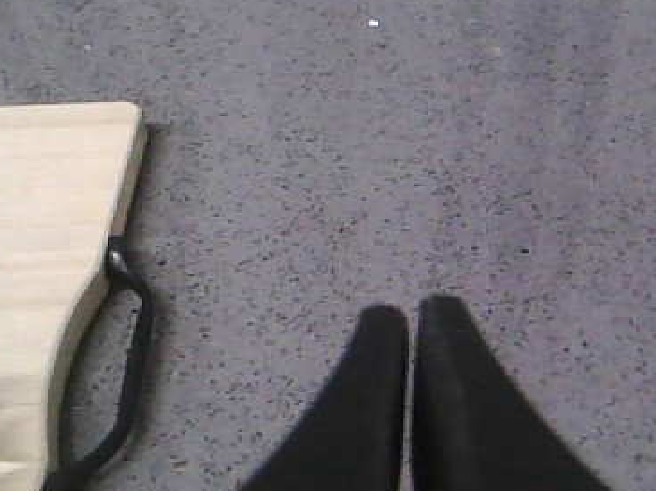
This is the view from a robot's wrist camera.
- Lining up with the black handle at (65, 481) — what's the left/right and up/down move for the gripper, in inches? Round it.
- Left 4 in / down 5 in.
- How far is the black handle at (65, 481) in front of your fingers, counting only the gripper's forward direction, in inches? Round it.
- 5 in.
